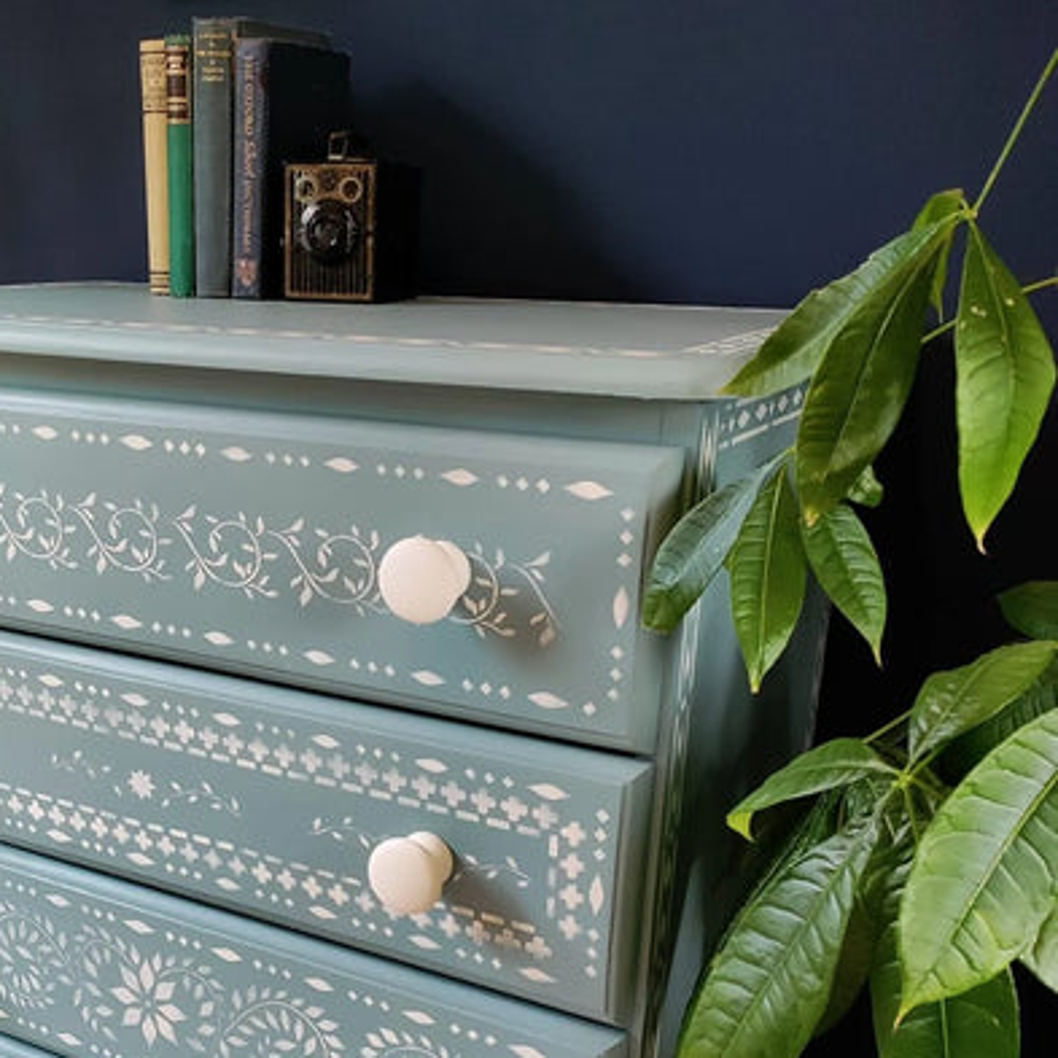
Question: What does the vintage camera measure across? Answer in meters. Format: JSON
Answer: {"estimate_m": 0.09}

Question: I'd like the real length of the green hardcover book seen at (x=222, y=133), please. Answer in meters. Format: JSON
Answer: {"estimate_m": 0.21}

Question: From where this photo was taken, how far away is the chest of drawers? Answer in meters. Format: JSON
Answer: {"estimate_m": 1.27}

